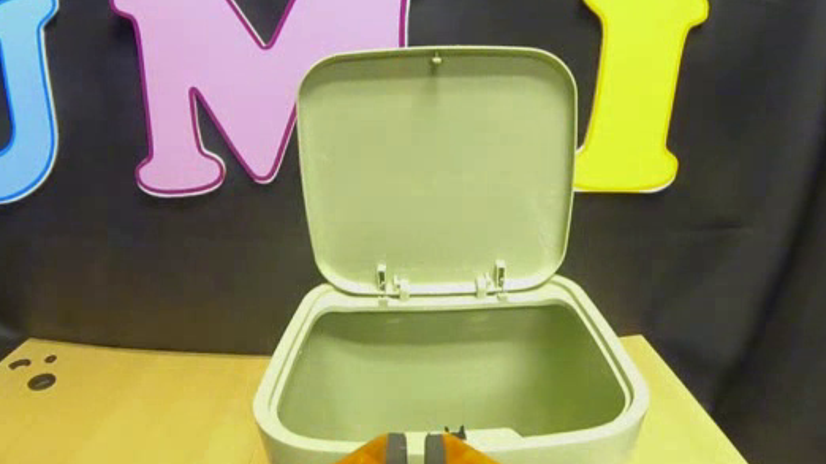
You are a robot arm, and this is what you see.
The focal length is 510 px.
**Would a 12 centimetres slot accommodate the lid at pixel x=435, y=124 widthwise?**
No.

**Depth to the lid at pixel x=435, y=124, please. Answer in cm.**
34.2

**Give the depth of the pale green bin relative to the camera. Answer in cm.**
41.3

**Judging from the image, how far is the lid at pixel x=435, y=124 from the pale green bin at pixel x=443, y=338 (cm)?**
19.9

